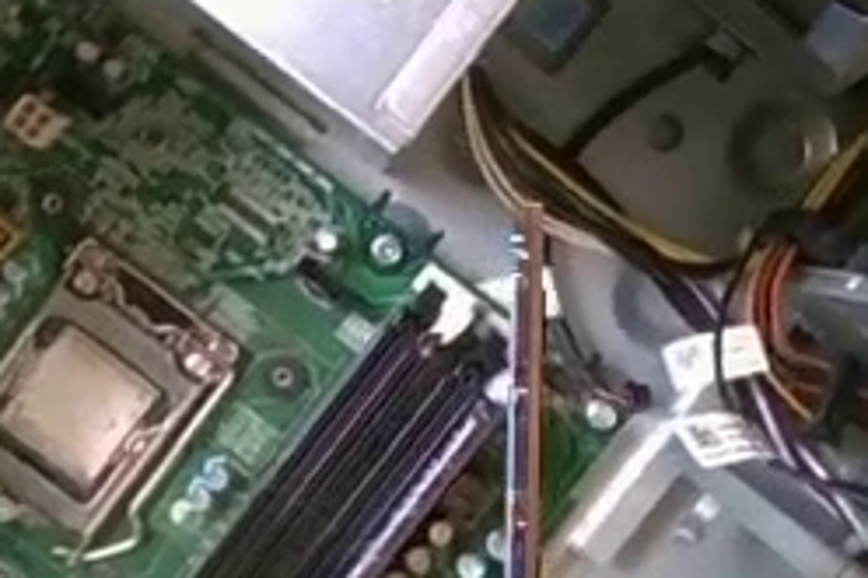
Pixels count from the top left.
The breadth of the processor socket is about 5.0 cm.
